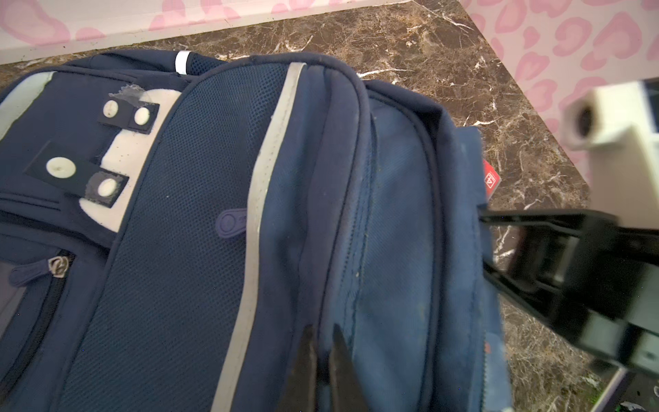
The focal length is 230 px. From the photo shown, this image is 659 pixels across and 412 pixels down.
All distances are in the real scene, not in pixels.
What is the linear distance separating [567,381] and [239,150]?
1.683 ft

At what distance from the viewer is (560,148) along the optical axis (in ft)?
1.529

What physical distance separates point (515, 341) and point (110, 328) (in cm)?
45.2

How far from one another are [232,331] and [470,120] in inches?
19.42

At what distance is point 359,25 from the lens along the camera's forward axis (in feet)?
1.418

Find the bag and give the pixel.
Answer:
(178, 250)

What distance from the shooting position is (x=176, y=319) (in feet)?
0.405

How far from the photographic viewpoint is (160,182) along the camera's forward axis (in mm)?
147

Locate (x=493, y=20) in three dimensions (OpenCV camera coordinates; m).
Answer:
(0.404, -0.407, 0.538)

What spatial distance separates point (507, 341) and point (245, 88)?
1.419 feet

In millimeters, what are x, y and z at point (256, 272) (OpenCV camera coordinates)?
(-32, 31, 113)

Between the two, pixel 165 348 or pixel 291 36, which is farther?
pixel 291 36

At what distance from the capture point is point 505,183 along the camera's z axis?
0.402 meters

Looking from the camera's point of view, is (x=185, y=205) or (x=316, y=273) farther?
(x=185, y=205)

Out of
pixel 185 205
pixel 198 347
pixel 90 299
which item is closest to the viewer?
pixel 198 347

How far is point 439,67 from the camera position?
450 millimetres

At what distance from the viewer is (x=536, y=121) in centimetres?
47.3

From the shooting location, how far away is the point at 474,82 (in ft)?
1.519
